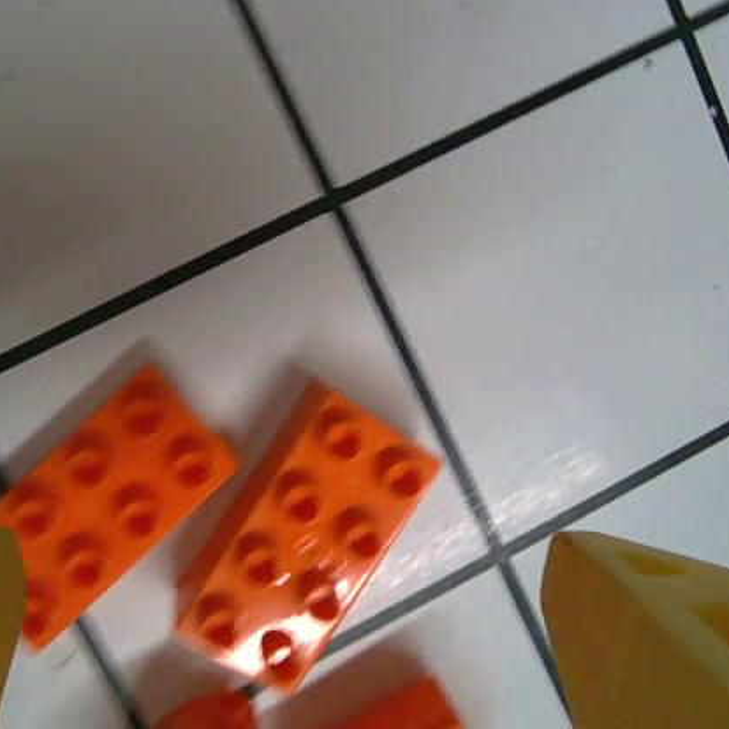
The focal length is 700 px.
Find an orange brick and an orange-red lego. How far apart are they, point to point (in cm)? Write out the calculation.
Orange brick: at (337, 483), depth ≈ 15.1 cm
Orange-red lego: at (141, 463), depth ≈ 15.5 cm
Gap across the image ≈ 4.3 cm
Depth gap = 15.5 - 15.1 = 0.4 cm
Straight-line distance = √(gap across the image² + depth gap²) = √(4.3² + 0.4²) = 4.3 cm
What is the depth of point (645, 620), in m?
0.068
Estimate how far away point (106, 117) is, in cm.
15.8
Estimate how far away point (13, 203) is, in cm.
15.7
